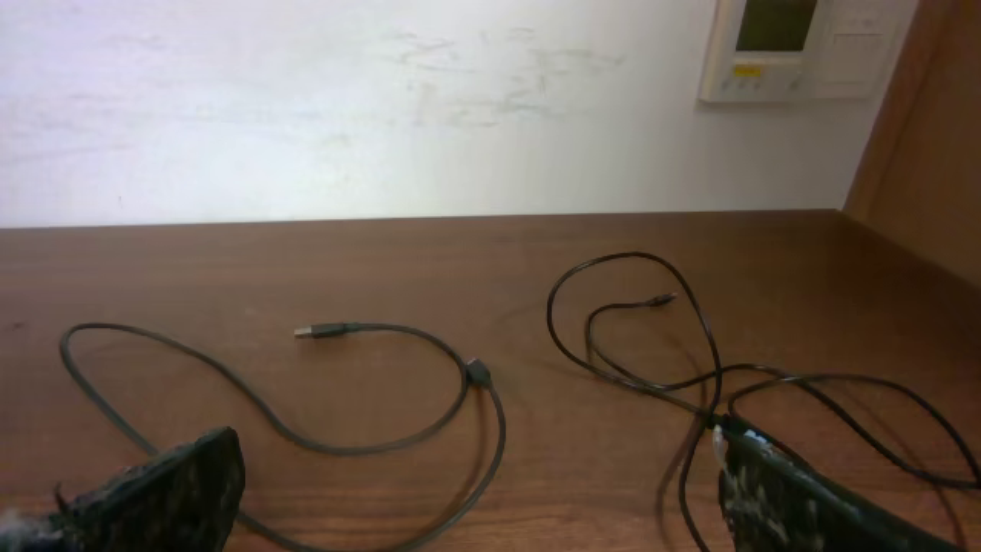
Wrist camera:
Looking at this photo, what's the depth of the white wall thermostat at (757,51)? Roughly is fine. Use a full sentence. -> The camera's distance to the white wall thermostat at (757,51) comes out to 566 mm.
